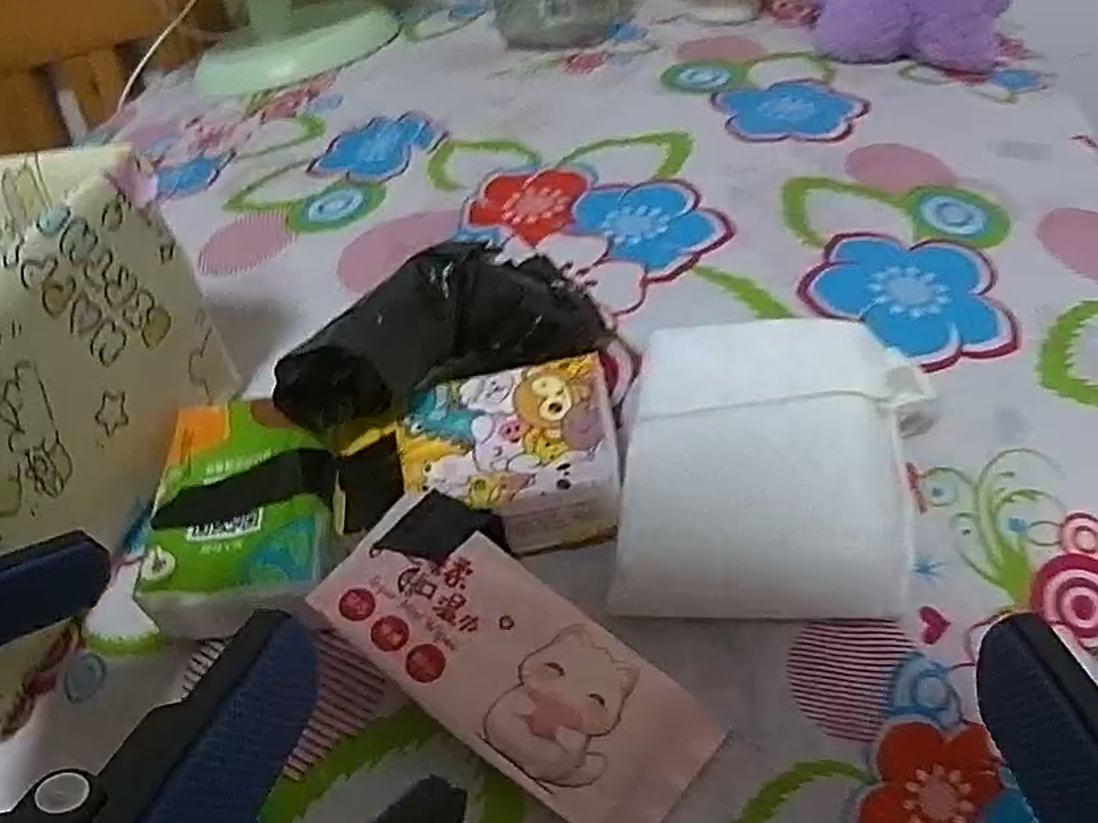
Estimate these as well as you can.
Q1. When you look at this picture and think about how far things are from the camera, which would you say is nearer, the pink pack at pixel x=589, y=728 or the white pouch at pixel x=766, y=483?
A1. the pink pack

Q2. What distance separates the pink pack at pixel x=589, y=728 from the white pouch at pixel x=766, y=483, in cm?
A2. 7.1 cm

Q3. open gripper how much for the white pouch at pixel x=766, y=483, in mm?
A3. 71 mm

